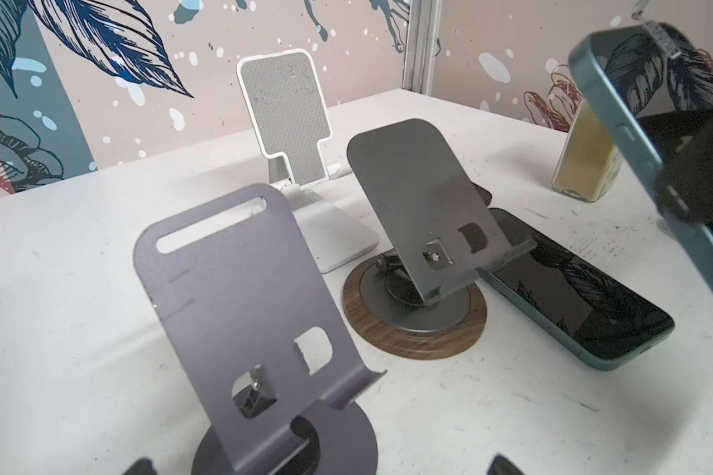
So the gripper's too close to the grey stand seen at column 416, row 204 — which way should it move in the image, up or down? Return JSON. -> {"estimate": "down"}
The flat phone stays put; if you carried the purple stand seen at column 247, row 308 there, would you move it right or left across the image? Return JSON. -> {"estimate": "right"}
As the picture shows it, must the grey stand seen at column 416, row 204 be moved right or left so that it lines up with the unmoving gripper? Return JSON. -> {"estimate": "left"}
